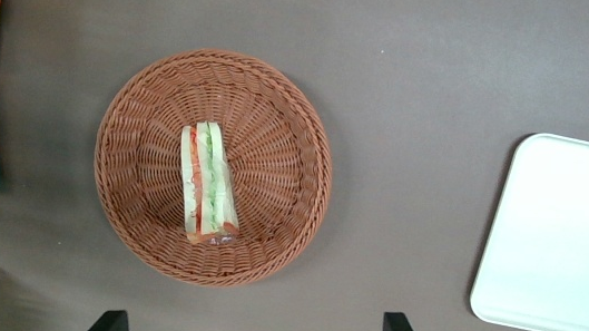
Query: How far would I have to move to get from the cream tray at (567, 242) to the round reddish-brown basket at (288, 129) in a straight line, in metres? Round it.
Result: 0.40 metres
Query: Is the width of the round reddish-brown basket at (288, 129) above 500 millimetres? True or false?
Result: false
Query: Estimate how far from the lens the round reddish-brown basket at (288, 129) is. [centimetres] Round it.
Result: 55 centimetres
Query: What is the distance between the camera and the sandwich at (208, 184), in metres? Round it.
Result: 0.49 metres
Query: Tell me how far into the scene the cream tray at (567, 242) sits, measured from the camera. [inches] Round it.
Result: 22 inches
